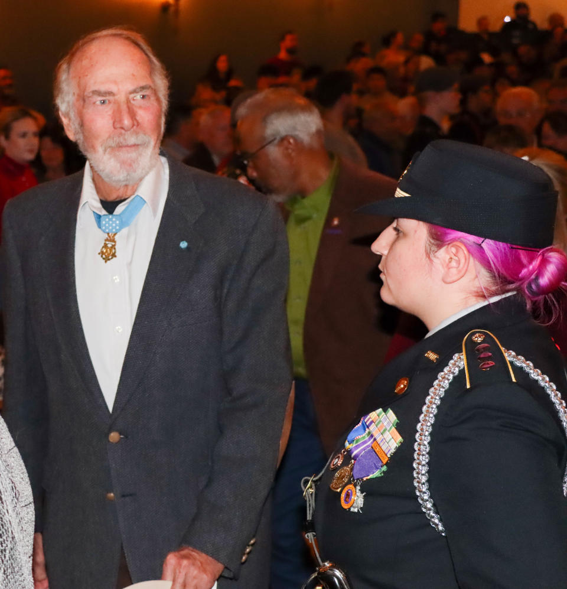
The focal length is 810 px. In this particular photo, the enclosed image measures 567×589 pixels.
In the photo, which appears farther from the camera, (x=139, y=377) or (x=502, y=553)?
(x=139, y=377)

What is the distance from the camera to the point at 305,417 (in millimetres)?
3219

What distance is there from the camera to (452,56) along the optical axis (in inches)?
490

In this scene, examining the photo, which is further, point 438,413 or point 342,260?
point 342,260

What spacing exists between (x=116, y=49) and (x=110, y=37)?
0.04 meters

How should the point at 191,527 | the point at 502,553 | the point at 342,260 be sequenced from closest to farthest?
the point at 502,553, the point at 191,527, the point at 342,260

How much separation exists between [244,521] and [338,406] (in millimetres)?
1152

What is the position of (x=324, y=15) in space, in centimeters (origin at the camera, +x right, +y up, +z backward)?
(71, 480, -1400)

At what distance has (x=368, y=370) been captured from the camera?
9.57 ft

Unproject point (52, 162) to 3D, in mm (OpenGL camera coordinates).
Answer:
(-1793, 1021, -6305)

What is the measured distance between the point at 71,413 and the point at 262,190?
157 centimetres

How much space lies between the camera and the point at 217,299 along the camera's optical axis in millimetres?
1883

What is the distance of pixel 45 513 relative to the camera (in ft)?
6.59

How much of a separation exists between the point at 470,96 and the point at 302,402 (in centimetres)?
543

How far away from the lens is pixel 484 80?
7.98 meters

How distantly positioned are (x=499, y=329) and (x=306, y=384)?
1778mm

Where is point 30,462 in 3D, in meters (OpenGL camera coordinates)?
(-0.63, -0.42, -2.02)

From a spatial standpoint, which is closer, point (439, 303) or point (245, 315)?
point (439, 303)

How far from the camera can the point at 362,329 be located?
291 cm

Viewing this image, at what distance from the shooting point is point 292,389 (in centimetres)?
204

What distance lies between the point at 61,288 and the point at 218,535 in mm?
679

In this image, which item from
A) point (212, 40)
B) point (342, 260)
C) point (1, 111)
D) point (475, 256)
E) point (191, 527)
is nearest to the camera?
point (475, 256)

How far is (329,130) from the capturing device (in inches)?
163
